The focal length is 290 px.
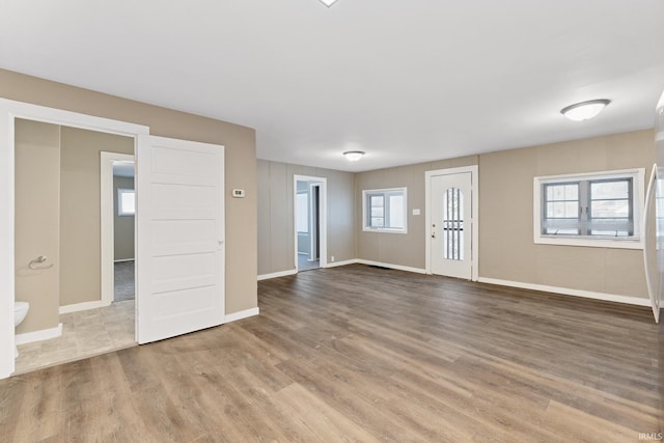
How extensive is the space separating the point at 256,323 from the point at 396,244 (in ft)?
14.2

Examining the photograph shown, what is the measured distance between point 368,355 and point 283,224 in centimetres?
410

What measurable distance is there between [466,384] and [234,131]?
359 cm

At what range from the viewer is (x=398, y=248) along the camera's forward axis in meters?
6.95

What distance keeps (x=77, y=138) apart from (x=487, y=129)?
222 inches

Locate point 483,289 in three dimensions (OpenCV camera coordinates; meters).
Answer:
(2.60, 1.17, 4.93)

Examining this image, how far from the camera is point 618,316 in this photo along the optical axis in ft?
11.7

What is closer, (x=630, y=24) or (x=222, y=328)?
(x=630, y=24)

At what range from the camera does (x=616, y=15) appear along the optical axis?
5.56 feet

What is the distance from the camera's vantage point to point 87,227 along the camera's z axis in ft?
13.2

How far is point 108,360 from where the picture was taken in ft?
8.55

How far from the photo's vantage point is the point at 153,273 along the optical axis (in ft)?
9.66

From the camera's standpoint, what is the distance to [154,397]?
2074 mm

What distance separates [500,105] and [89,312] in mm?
5690

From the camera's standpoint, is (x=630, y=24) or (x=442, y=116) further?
(x=442, y=116)

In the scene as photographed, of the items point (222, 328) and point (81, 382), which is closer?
point (81, 382)

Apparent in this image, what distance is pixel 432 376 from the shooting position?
2.33 m

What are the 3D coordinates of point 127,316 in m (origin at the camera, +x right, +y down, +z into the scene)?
(-2.63, 1.23, 3.70)

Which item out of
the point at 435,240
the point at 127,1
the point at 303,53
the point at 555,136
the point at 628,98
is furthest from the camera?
the point at 435,240

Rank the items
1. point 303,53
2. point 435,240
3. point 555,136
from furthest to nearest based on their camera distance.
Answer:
point 435,240, point 555,136, point 303,53

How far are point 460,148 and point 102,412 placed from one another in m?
5.58

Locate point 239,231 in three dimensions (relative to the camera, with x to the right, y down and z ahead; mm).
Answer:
(-1181, 132, 3664)

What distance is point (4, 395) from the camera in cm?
208
